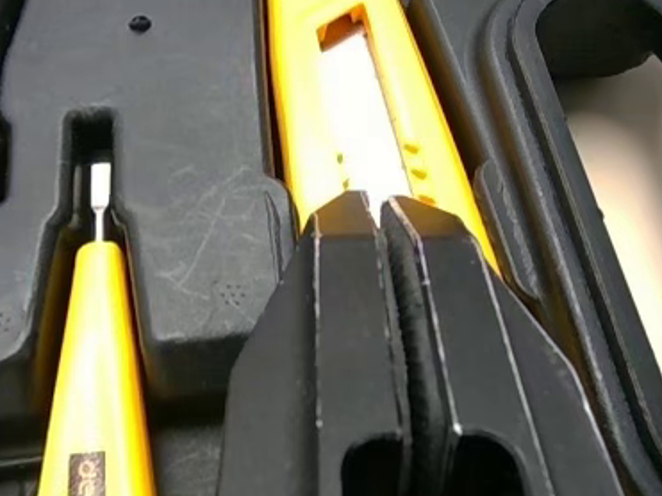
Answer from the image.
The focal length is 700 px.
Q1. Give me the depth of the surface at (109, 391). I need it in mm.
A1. 96 millimetres.

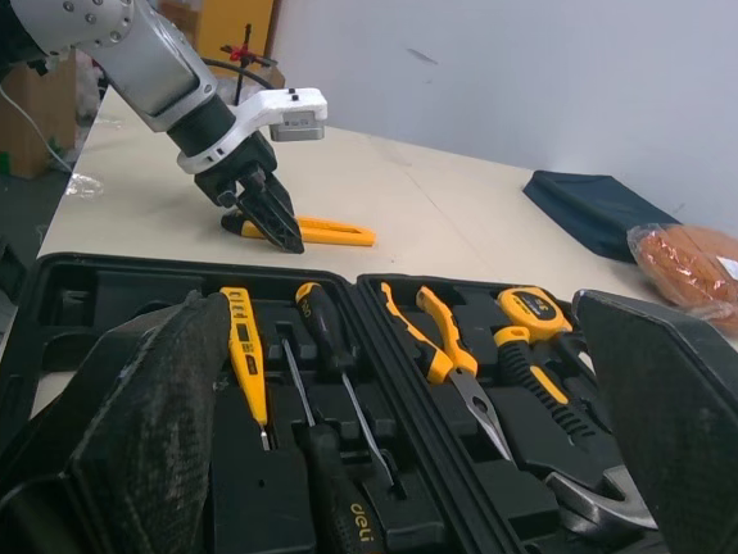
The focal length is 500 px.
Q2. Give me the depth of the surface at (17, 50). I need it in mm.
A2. 302 millimetres.

